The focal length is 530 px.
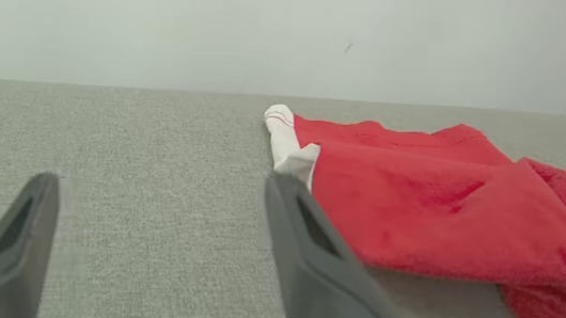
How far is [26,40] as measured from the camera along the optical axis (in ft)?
1.598

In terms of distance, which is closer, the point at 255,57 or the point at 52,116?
the point at 52,116

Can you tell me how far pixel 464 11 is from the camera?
63.7 cm

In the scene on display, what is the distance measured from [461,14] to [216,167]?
445 mm

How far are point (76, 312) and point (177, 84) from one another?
1.341 ft

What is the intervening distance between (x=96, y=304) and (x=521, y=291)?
0.176 metres

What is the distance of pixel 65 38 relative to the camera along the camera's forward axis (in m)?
0.501

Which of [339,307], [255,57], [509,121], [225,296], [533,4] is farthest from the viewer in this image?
[533,4]

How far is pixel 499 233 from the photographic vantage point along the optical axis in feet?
0.736

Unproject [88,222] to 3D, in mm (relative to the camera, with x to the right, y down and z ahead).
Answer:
(-90, 30, 230)

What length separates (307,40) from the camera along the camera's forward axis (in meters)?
0.592

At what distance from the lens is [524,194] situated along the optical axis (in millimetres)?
237

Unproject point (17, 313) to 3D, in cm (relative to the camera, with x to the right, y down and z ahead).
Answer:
(-4.2, 2.5, 7.6)

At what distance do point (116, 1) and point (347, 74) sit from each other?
0.278 m

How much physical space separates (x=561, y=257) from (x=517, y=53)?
1.734ft

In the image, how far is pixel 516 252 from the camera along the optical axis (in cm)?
21.9

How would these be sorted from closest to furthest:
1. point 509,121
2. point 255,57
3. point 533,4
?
point 509,121, point 255,57, point 533,4

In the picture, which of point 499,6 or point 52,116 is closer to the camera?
point 52,116

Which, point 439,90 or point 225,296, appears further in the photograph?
point 439,90

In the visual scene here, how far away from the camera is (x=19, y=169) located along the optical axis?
0.827 feet

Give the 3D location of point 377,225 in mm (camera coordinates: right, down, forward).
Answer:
(40, 30, 252)

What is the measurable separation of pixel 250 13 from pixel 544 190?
0.384 meters

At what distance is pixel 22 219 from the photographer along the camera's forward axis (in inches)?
3.37
